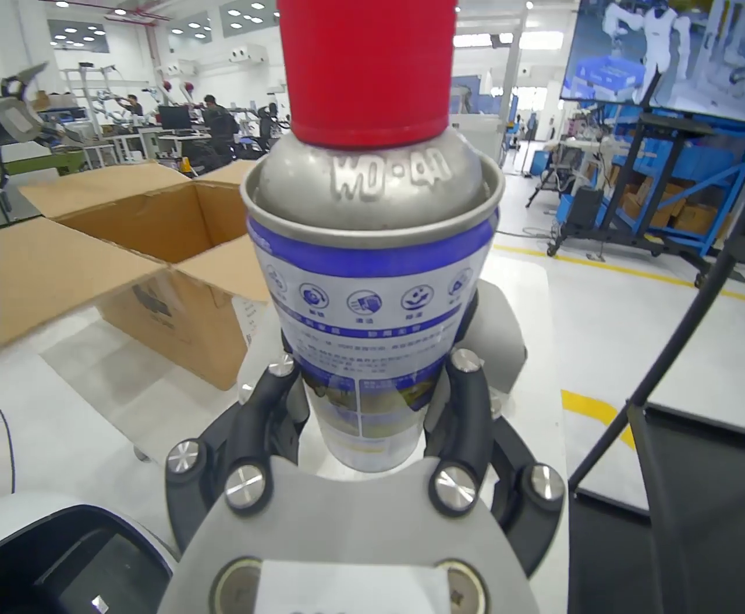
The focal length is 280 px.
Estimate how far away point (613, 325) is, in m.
1.404
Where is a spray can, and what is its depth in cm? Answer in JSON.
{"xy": [372, 302], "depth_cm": 6.0}
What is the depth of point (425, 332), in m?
0.070
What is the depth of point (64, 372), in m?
0.341
